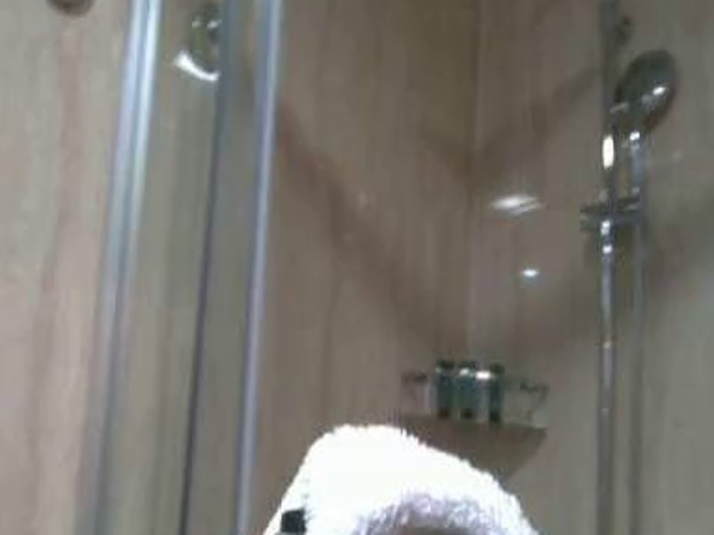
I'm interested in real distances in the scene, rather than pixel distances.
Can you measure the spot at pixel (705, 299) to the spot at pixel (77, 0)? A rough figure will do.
about 44 in
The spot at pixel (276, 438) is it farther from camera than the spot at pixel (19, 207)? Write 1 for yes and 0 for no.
1
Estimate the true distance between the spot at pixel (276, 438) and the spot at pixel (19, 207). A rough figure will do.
about 21 in
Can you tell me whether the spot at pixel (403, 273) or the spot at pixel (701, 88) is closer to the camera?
the spot at pixel (701, 88)
